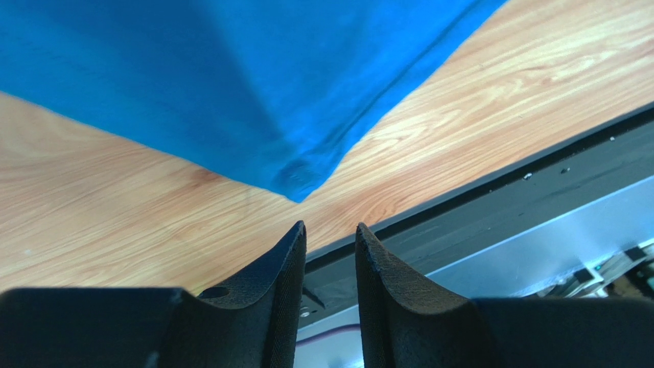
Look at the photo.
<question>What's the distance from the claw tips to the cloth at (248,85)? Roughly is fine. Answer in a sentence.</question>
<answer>Distance from the claw tips to the cloth at (248,85) is estimated at 7 centimetres.</answer>
